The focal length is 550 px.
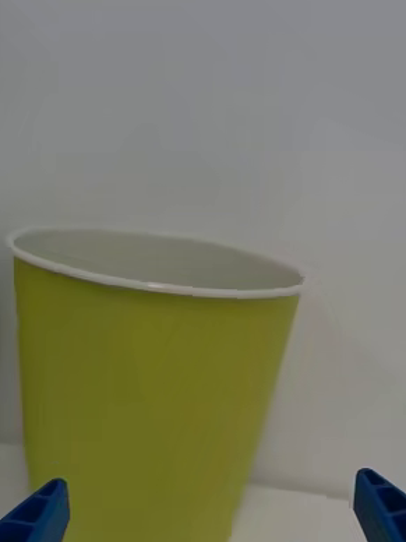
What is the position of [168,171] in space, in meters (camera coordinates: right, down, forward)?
(-0.029, -0.081, 0.466)

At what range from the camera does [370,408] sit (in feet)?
1.64

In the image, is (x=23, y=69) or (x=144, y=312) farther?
(x=23, y=69)

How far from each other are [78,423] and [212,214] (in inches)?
8.60

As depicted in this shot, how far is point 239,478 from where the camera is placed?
0.37 metres

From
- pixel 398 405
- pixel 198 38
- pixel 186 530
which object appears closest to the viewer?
pixel 186 530

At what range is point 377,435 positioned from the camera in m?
0.50

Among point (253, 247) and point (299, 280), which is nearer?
point (299, 280)

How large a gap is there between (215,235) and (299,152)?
96 mm

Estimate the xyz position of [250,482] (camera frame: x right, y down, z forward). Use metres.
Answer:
(0.047, 0.210, 0.522)

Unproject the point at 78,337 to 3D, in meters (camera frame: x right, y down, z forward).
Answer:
(-0.069, 0.037, 0.305)

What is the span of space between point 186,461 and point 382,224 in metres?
0.26

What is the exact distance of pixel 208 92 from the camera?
1.474 feet

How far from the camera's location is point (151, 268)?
17.68 inches

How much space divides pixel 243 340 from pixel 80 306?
9.3 cm

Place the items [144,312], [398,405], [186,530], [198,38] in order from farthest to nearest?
[398,405]
[198,38]
[186,530]
[144,312]

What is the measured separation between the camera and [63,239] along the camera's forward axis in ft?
1.36

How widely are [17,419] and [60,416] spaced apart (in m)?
0.23

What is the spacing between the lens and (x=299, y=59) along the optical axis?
43.8 centimetres

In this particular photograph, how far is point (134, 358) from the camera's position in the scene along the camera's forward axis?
0.985 feet

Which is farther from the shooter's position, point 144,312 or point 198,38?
point 198,38

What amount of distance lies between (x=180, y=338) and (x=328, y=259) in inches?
8.49

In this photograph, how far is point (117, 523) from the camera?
0.34 meters
